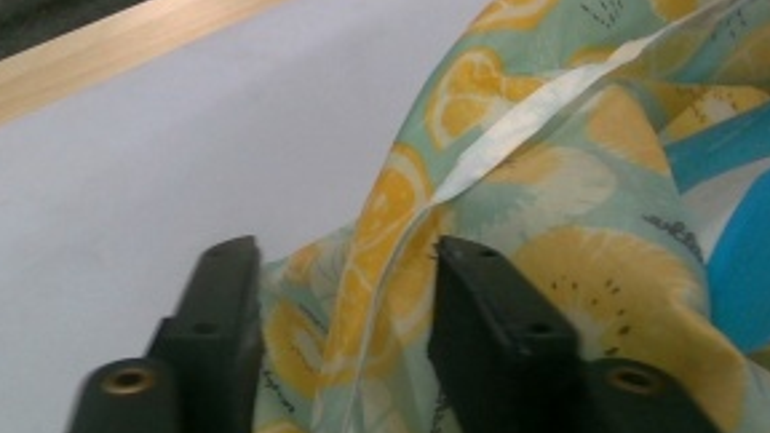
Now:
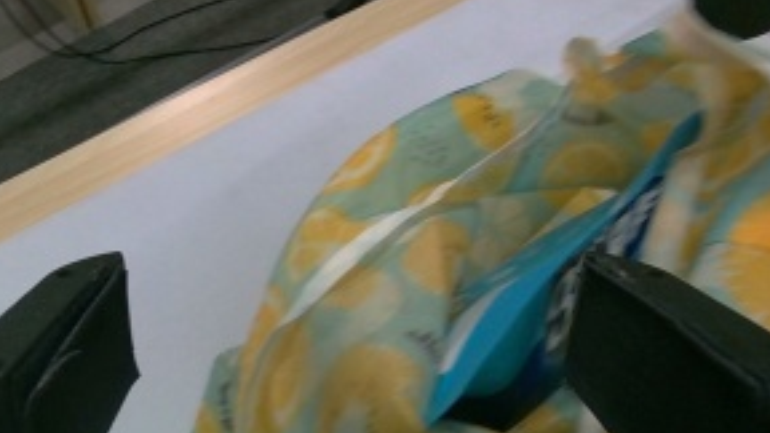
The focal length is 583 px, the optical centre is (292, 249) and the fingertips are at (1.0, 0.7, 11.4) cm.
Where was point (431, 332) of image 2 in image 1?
[681, 222]
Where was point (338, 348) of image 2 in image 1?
[524, 233]
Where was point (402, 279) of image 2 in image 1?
[599, 154]
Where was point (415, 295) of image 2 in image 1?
[632, 172]
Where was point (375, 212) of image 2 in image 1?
[538, 69]
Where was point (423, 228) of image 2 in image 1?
[607, 97]
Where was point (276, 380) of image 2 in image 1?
[404, 280]
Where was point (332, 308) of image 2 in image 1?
[499, 184]
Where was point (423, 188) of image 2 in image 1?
[589, 51]
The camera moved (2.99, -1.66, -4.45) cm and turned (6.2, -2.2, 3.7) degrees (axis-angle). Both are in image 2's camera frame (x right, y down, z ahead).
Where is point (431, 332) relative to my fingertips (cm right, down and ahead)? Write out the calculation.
In image 1: (681, 222)
Lens distortion: small
Corrected for the turn = (681, 222) rotated by (-6.2, 2.2, -3.7) degrees = (713, 259)
Parallax in x = 713 − 431 = 282 px
Pixels from centre = 713 − 292 = 421 px
Depth = (focal length × move right − pixels from centre × move ahead) / parallax = (583 × 2.99 − 421 × (-4.45)) / 282 = (1743.17 − (-1873.45)) / 282 = 3616.62 / 282 = 12.8 cm
Right of the camera = (x − centre x) × depth / focal length = (431 − 292) × 12.8 / 583 = 3.1 cm
Down from the camera = (y − centre y) × depth / focal length = (332 − 249) × 12.8 / 583 = 1.8 cm
Offset = (right, down, depth) − fingertips = (3.1, 1.8, 12.8) − (1.0, 0.7, 11.4) = (2.1, 1.1, 1.4) cm
Between the fingers? maybe
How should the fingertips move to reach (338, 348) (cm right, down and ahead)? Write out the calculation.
In image 1: (524, 233)
Lens distortion: small
Corrected for the turn = (524, 233) rotated by (-6.2, 2.2, -3.7) degrees = (551, 280)
Parallax in x = 551 − 338 = 213 px
Pixels from centre = 551 − 292 = 259 px
Depth = (focal length × move right − pixels from centre × move ahead) / parallax = (583 × 2.99 − 259 × (-4.45)) / 213 = (1743.17 − (-1152.55)) / 213 = 2895.72 / 213 = 13.6 cm
Right of the camera = (x − centre x) × depth / focal length = (338 − 292) × 13.6 / 583 = 1.1 cm
Down from the camera = (y − centre y) × depth / focal length = (348 − 249) × 13.6 / 583 = 2.3 cm
Offset = (right, down, depth) − fingertips = (1.1, 2.3, 13.6) − (1.0, 0.7, 11.4) = (0.1, 1.6, 2.2) cm
Between the fingers? no
